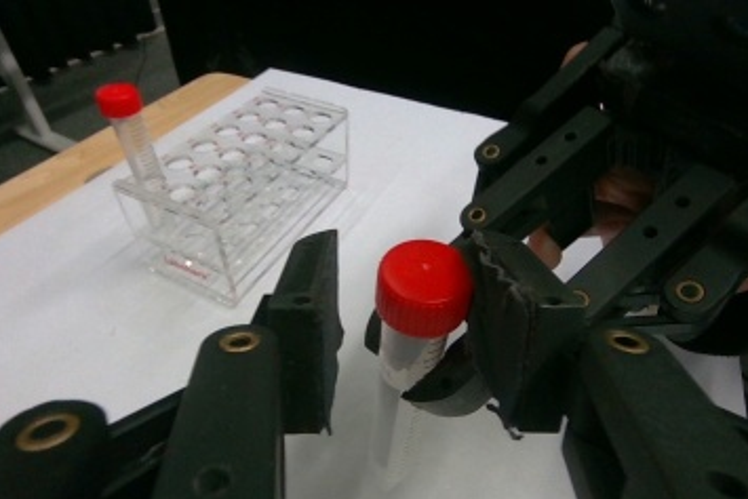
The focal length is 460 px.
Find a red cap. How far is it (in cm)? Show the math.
Position in the image: (426, 287)
Endpoints: (416, 336), (432, 241)
Span in the image = √((432 − 416)² + (336 − 241)²) = 96 px
Actual span ≈ 2.2 cm
Depth = focal length × actual span ÷ span in the image = 460 × 2.2 ÷ 96 = 10.5 cm
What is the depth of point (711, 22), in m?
0.105
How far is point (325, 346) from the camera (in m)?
0.080
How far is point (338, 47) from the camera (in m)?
1.163
